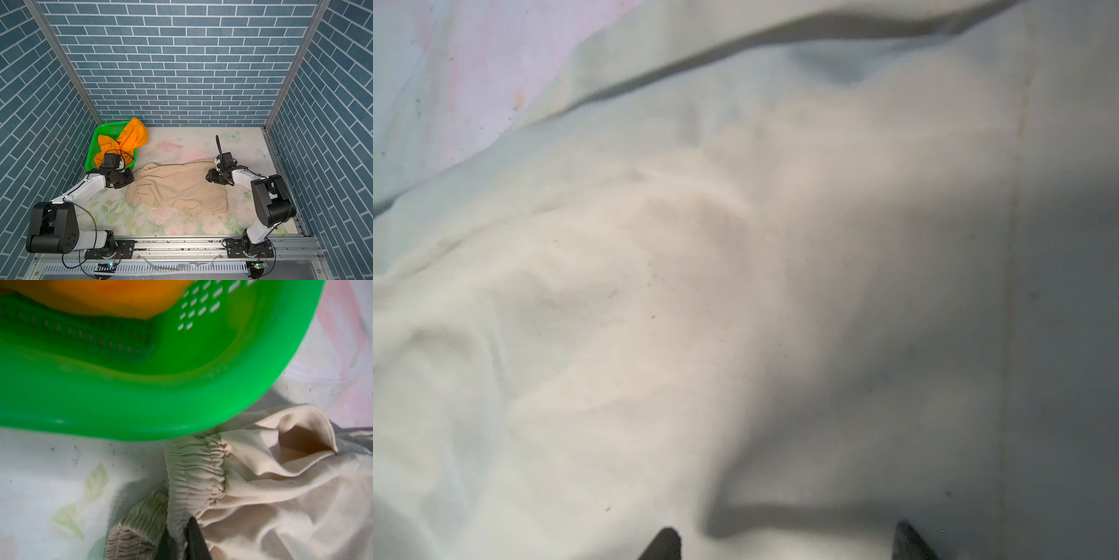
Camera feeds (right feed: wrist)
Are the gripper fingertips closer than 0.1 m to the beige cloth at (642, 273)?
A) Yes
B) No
A
